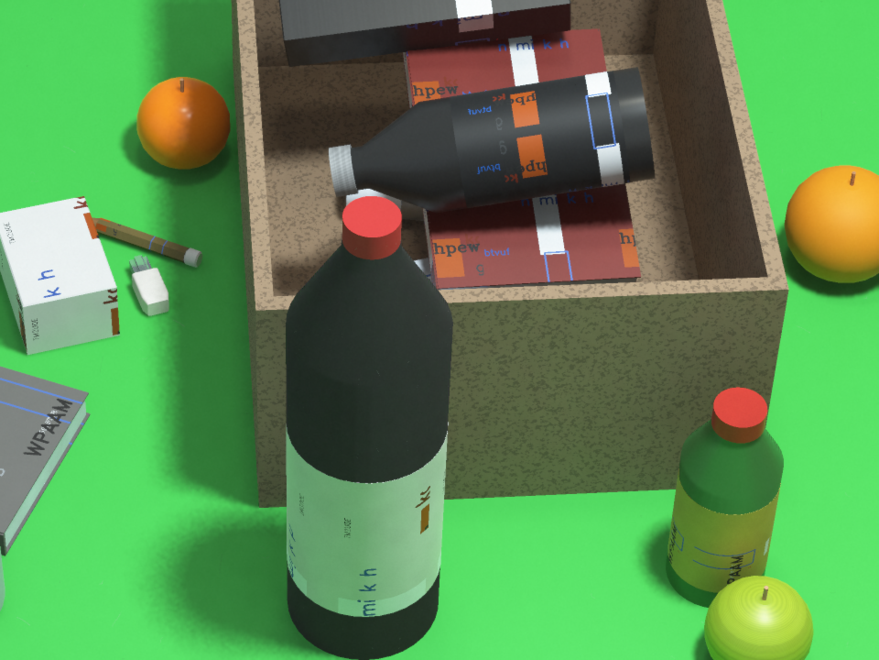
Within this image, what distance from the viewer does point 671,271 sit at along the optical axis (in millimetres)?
1945

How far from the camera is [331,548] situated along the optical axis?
166.0cm

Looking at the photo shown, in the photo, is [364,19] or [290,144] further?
[290,144]

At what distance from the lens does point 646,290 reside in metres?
1.700

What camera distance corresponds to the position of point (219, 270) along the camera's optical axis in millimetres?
1937

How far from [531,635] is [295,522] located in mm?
165

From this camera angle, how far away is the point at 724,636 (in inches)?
66.67

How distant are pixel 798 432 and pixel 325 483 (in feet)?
1.205

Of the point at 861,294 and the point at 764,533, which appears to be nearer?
the point at 764,533

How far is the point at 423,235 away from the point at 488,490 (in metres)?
0.222

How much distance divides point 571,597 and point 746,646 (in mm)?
123

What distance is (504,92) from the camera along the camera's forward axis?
1.803 m

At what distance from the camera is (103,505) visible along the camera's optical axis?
179.9 cm

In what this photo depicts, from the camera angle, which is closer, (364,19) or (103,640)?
(103,640)

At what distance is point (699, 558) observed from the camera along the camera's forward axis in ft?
5.688

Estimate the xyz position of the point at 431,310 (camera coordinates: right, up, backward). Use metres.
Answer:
(-0.004, 0.010, -1.569)

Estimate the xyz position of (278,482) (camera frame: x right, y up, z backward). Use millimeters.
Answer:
(-95, -90, -1787)
